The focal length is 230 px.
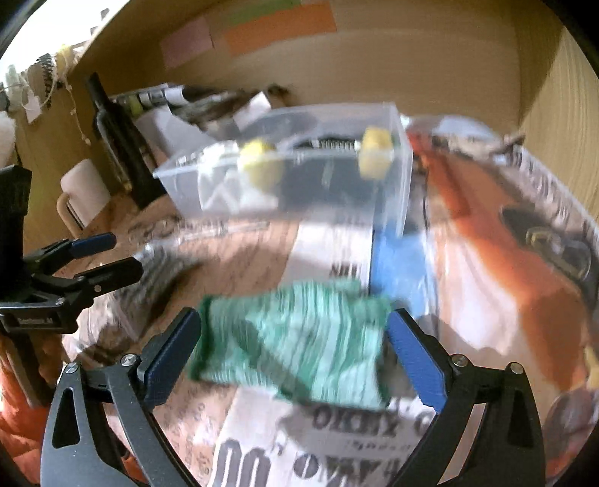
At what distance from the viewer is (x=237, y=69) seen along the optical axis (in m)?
0.347

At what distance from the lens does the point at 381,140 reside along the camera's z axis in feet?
0.638

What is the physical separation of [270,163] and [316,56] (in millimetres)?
285

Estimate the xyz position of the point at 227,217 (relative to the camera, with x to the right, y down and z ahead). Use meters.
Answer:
(-0.079, -0.029, 0.245)

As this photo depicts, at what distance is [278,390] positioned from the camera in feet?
0.312

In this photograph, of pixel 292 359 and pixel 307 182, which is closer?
pixel 292 359

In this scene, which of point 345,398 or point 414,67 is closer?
point 345,398

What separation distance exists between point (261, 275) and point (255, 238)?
4.7 cm

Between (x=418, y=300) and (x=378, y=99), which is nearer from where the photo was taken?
(x=418, y=300)

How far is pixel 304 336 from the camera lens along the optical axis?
109 mm

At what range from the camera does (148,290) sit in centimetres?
15.6

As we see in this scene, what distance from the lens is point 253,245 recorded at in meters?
0.207

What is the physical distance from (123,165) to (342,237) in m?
0.375

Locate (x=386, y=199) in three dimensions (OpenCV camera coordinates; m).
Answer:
(0.067, -0.034, 0.170)

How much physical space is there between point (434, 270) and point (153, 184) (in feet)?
1.398

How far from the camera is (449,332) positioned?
11.0 centimetres

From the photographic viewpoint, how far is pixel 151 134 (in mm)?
305
